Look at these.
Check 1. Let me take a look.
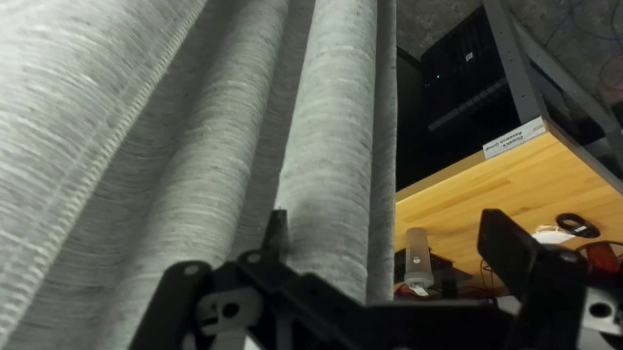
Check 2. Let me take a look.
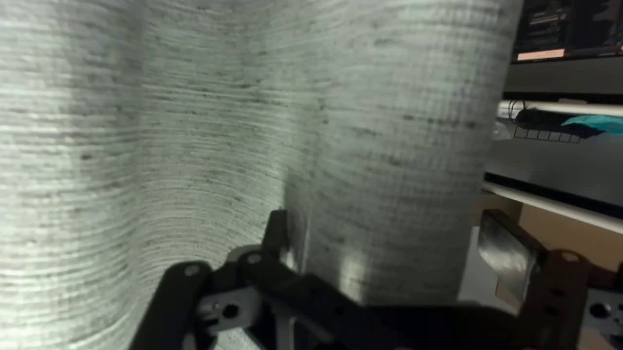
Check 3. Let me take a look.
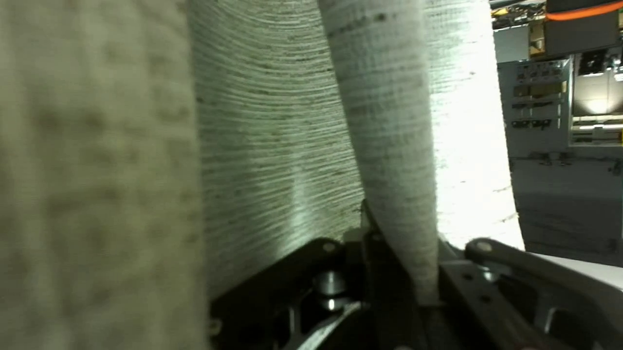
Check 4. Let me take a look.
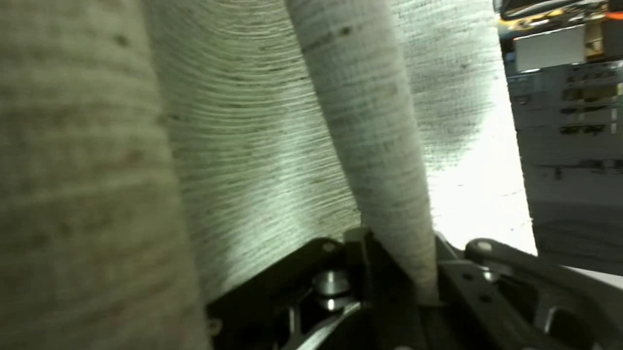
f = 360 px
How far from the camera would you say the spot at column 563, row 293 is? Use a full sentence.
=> The spot at column 563, row 293 appears at a camera distance of 0.10 m.
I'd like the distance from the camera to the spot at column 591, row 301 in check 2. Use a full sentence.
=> The camera sees the spot at column 591, row 301 in check 2 at a depth of 0.11 m.
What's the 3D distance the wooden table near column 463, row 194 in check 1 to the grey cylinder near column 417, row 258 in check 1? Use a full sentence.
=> The vector from the wooden table near column 463, row 194 in check 1 to the grey cylinder near column 417, row 258 in check 1 has a length of 0.31 m.
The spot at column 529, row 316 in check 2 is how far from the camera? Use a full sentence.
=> The camera sees the spot at column 529, row 316 in check 2 at a depth of 0.08 m.
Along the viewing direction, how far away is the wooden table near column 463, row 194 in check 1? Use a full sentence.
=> Measured from the camera, the wooden table near column 463, row 194 in check 1 is 1.12 m away.
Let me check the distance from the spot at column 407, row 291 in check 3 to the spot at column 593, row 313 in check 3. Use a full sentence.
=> The 3D distance between the spot at column 407, row 291 in check 3 and the spot at column 593, row 313 in check 3 comes to 0.05 m.
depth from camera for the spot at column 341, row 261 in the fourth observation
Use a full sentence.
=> The scene depth at the spot at column 341, row 261 in the fourth observation is 0.12 m.
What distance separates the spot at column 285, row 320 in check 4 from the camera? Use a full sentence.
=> From the lens, the spot at column 285, row 320 in check 4 is about 0.10 m away.
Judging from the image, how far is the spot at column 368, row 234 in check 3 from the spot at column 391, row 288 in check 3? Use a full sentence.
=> Measured point to point, the spot at column 368, row 234 in check 3 and the spot at column 391, row 288 in check 3 are 0.03 m apart.
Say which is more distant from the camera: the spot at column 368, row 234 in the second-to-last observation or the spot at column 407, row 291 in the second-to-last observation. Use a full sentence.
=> Comparing the spot at column 407, row 291 in the second-to-last observation and the spot at column 368, row 234 in the second-to-last observation, the more distant object is the spot at column 368, row 234 in the second-to-last observation.
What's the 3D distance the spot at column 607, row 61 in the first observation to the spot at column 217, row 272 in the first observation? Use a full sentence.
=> The real-world distance between the spot at column 607, row 61 in the first observation and the spot at column 217, row 272 in the first observation is approximately 1.97 m.
